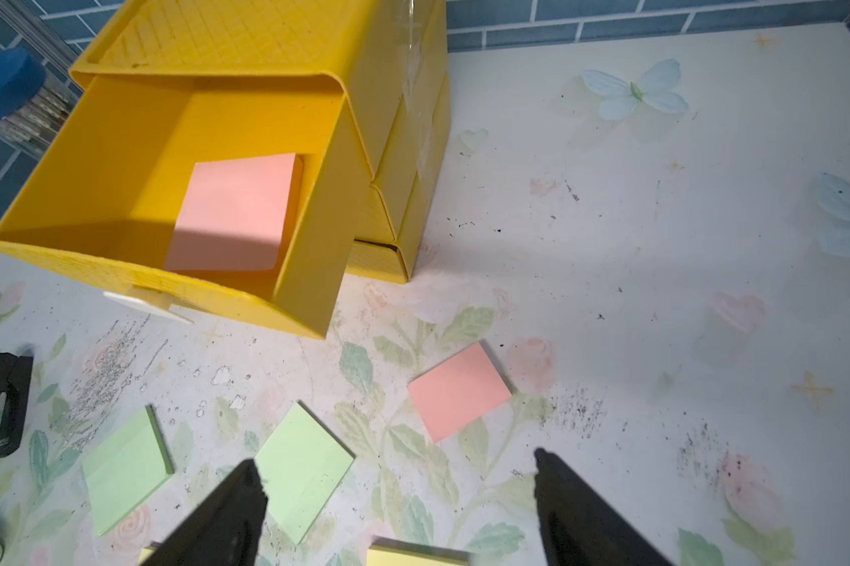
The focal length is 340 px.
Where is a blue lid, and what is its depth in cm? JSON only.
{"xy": [3, 82], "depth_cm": 26.7}
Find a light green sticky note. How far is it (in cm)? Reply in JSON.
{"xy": [303, 462], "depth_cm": 30.1}
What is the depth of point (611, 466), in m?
0.262
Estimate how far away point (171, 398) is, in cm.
35.7
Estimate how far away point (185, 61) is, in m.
0.191
